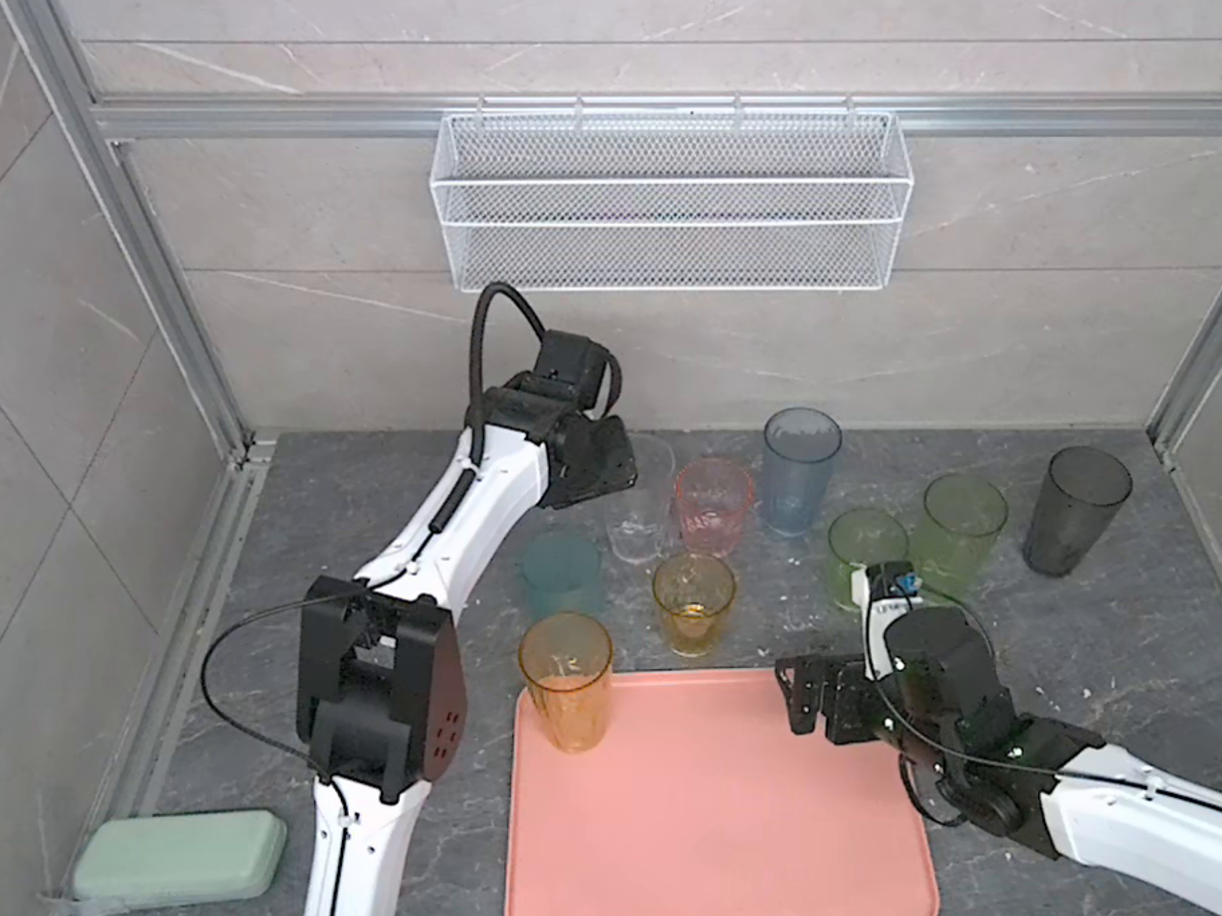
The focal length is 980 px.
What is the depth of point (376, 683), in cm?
62.9
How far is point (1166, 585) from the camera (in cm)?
109.4
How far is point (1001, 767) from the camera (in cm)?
63.8
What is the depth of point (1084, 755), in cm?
61.8
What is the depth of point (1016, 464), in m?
1.215
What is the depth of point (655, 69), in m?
0.923
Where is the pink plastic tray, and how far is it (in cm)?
(698, 797), 92.7 cm
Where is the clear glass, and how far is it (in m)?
(635, 543), 1.094 m
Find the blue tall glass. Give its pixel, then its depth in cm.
(800, 452), 103.4 cm
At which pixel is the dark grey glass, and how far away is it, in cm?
(1085, 487), 100.5 cm
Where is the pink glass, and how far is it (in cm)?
(714, 498), 110.9 cm
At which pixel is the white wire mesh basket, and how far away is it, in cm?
(511, 221), 95.8 cm
